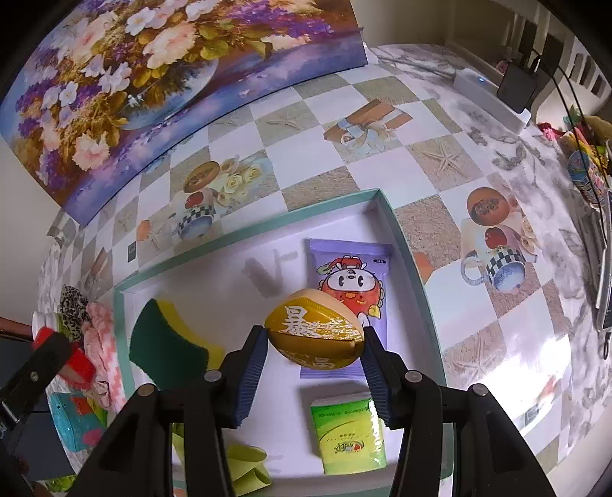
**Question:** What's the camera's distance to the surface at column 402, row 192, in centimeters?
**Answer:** 18.9cm

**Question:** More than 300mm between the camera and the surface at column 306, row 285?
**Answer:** nope

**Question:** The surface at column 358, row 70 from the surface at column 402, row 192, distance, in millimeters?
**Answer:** 220mm

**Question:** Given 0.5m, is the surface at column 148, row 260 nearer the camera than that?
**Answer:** yep

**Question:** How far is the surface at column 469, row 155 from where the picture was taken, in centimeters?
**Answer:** 18.3cm

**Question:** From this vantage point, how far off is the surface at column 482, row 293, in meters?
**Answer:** 0.155m

